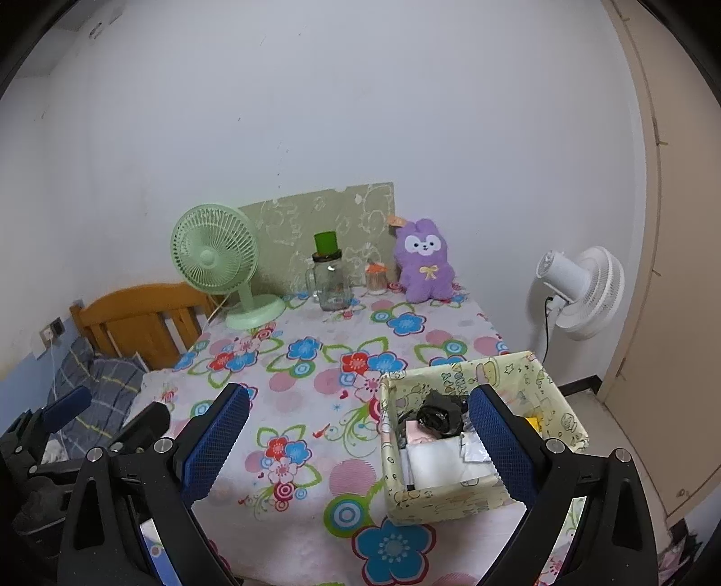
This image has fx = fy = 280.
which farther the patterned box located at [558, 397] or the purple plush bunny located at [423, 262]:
purple plush bunny
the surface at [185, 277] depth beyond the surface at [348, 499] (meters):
0.299
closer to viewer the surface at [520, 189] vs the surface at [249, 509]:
surface at [249, 509]
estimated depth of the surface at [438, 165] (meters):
0.641
